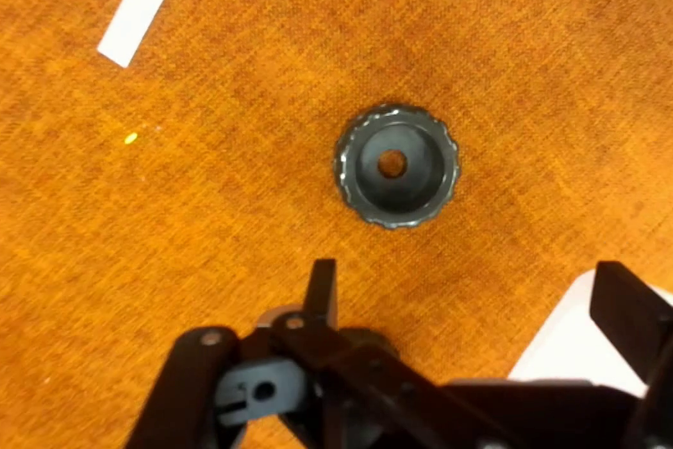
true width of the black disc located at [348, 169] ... 0.062 m
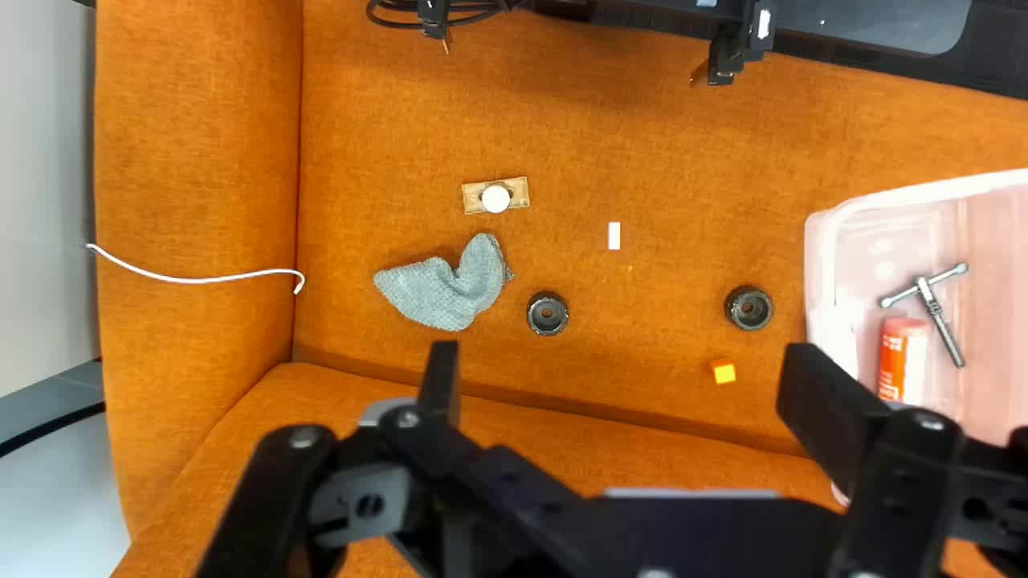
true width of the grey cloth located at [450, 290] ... 0.108 m
